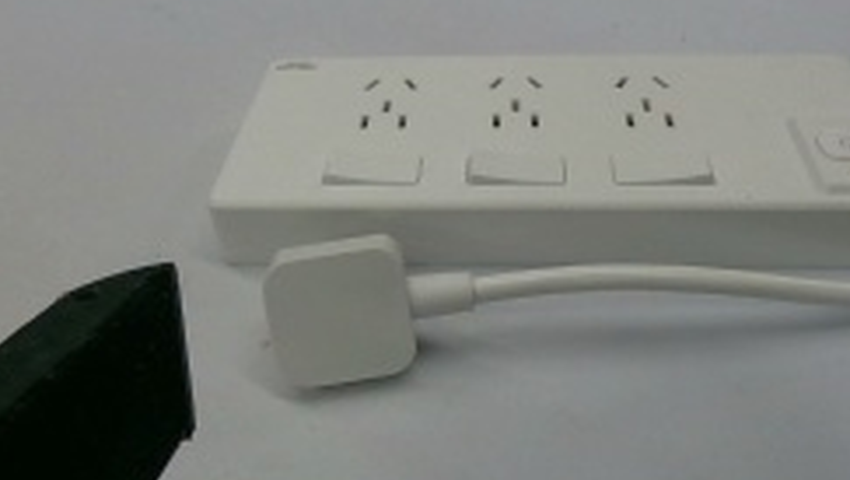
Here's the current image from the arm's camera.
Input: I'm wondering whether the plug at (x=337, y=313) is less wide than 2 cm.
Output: No
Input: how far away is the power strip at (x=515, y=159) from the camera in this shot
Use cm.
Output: Estimated at 23.3 cm.
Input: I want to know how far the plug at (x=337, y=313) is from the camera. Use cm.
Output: Somewhere near 19.2 cm.
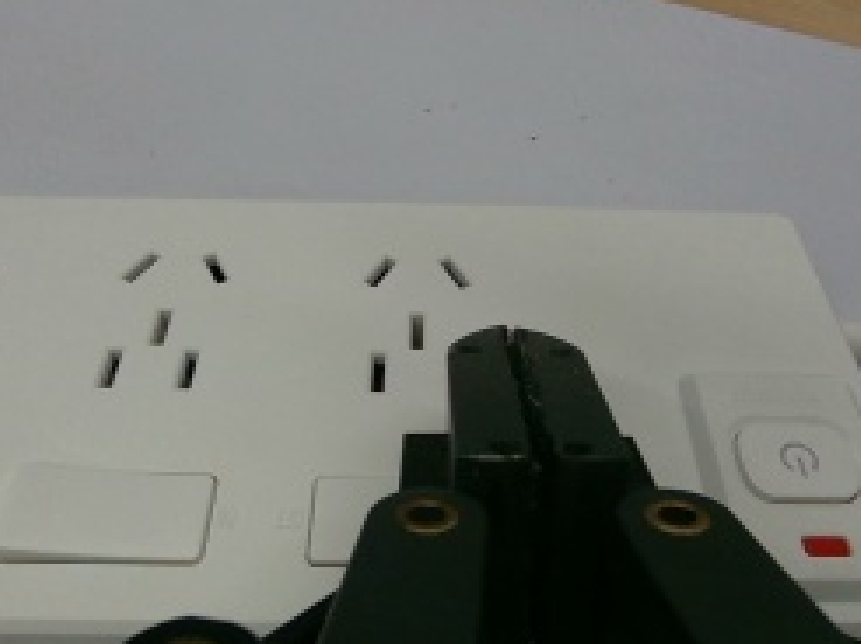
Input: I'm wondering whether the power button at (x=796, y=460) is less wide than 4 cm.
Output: Yes
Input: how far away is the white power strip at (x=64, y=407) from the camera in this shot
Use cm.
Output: Estimated at 11.9 cm.
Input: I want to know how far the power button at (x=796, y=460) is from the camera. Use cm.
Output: Somewhere near 11.4 cm.
